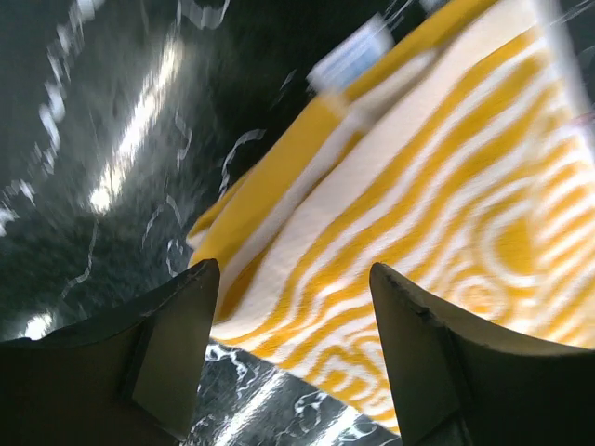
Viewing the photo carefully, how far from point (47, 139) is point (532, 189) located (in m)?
0.233

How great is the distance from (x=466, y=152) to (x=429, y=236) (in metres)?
0.043

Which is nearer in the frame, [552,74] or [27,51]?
[27,51]

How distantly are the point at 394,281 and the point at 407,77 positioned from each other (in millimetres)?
91

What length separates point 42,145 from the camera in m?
0.162

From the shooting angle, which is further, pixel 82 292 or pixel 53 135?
pixel 82 292

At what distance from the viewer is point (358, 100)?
0.157m

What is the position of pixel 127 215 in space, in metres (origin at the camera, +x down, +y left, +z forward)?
(-0.006, 0.086, 0.182)

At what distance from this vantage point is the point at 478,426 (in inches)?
2.62

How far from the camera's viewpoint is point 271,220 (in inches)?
6.12

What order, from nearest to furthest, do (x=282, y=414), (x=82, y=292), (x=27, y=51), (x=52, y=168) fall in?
(x=27, y=51), (x=52, y=168), (x=82, y=292), (x=282, y=414)

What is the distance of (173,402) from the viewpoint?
0.097m

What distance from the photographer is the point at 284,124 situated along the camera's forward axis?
17.1 centimetres

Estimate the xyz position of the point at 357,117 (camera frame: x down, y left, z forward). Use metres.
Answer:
(-0.047, -0.025, 0.155)

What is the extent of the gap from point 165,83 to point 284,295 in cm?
10.7

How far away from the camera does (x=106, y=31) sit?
146mm

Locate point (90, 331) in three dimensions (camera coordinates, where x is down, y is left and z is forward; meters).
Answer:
(0.022, 0.044, 0.076)

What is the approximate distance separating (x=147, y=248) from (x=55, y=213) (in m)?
0.046

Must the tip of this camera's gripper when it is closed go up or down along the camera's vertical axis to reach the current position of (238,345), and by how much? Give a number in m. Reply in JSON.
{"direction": "down", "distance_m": 0.037}

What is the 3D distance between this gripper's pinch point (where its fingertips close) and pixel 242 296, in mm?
28

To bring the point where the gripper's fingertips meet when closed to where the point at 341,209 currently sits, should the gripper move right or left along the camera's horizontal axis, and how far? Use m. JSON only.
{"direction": "right", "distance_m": 0.021}

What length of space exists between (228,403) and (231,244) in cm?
14.9

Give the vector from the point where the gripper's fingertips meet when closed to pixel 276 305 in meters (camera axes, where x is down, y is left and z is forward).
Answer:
(0.017, 0.008, 0.016)

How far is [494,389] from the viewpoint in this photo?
5.7 cm

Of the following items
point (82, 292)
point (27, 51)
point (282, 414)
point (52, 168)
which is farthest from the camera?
point (282, 414)

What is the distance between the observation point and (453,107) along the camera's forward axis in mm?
162
